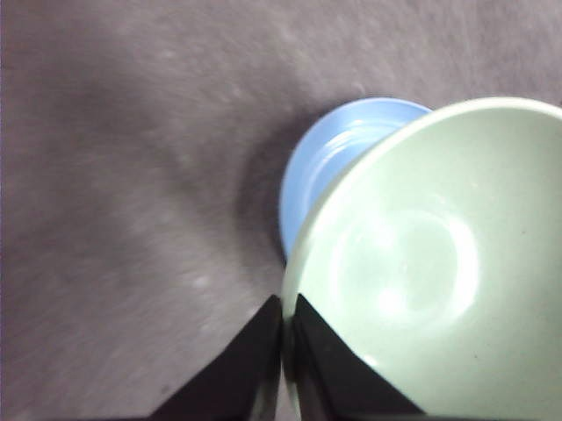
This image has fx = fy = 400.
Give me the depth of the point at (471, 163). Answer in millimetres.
About 145mm
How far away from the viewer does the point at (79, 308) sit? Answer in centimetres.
About 25.3cm
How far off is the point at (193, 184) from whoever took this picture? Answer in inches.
About 11.6in
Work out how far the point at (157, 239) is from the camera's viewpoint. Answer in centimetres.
About 27.7cm
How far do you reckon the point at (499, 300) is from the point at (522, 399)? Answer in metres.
About 0.037m
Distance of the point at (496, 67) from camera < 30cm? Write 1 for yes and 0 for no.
0
